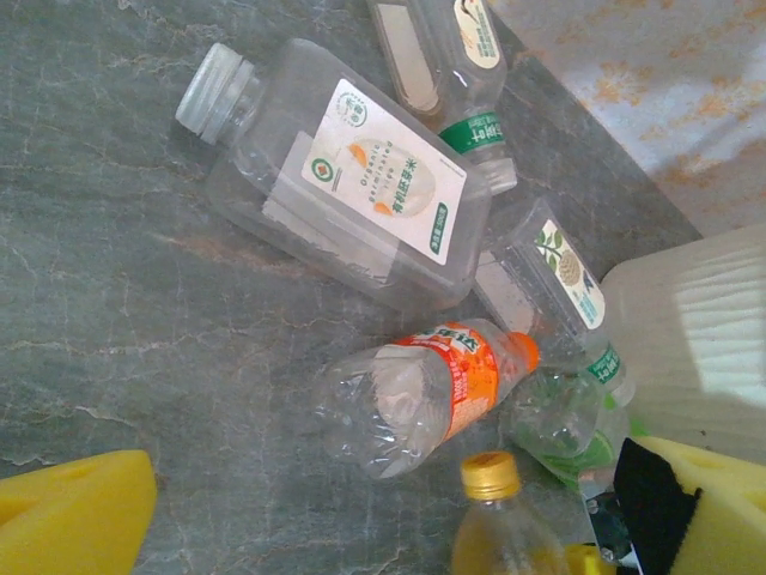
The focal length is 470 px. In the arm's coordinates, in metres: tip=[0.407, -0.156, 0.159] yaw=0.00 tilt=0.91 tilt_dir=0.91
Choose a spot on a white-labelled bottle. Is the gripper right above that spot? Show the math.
White-labelled bottle: pixel (443, 50)
Spot straight below the gripper: (185, 427)
Error right in the picture ≈ 0.114 m
Error up in the picture ≈ 0.209 m
Picture right, in the arm's axes = (cos(yaw), sin(yaw)) = (cos(0.00), sin(0.00)) = (1.000, 0.000)
Picture up, in the arm's axes = (-sin(yaw), cos(yaw)) = (0.000, 1.000)
Move = error right · picture right + error up · picture up = 0.114 · (1.000, 0.000) + 0.209 · (0.000, 1.000) = (0.114, 0.209) m
Target = tip + move = (0.407, -0.156) + (0.114, 0.209) = (0.521, 0.053) m
Length of the move = √(0.114² + 0.209²) = 0.238 m
Lined up (within 0.02 m)? 0.238 ≥ 0.02, so no
